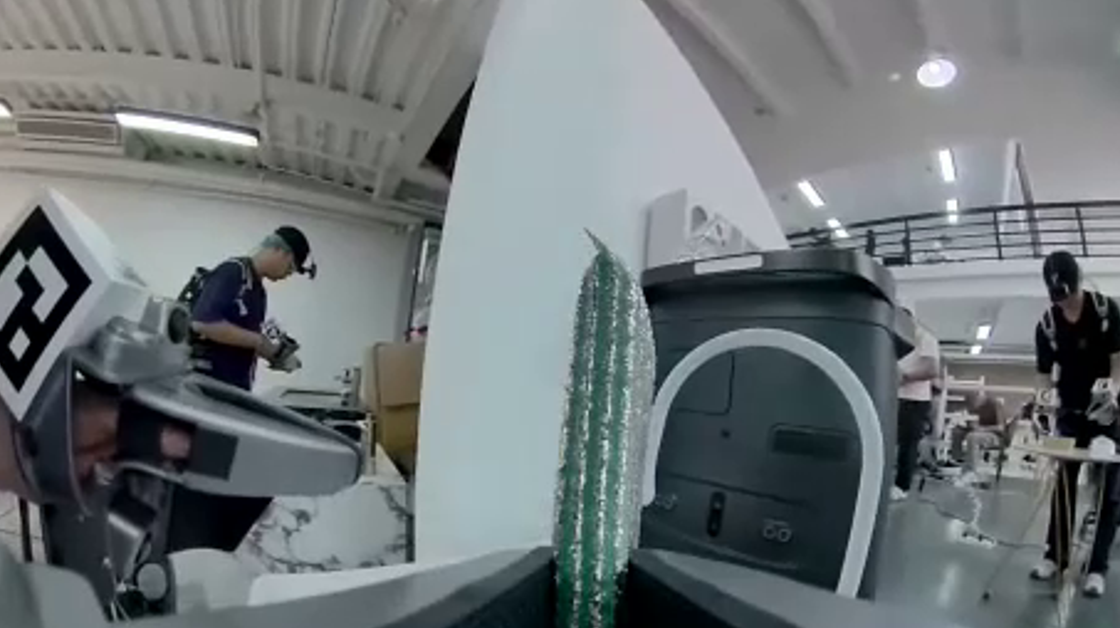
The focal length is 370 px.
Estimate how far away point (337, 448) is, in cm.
13.9
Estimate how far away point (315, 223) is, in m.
2.68
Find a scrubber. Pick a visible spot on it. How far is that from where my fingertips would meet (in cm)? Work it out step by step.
Where the fingertips would meet: at (577, 545), depth: about 10.7 cm
Scrubber: at (606, 456), depth: about 10.1 cm
Ahead = object depth - fingertip depth = 10.1 - 10.7 = -0.6 cm
Right of the fingertips: about 0.9 cm
Down from the fingertips: about -2.9 cm
Distance = sqrt(ahead^2 + right^2 + down^2) = sqrt((-0.6)^2 + 0.9^2 + (-2.9)^2) = 3.1 cm
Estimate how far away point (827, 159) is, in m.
4.22
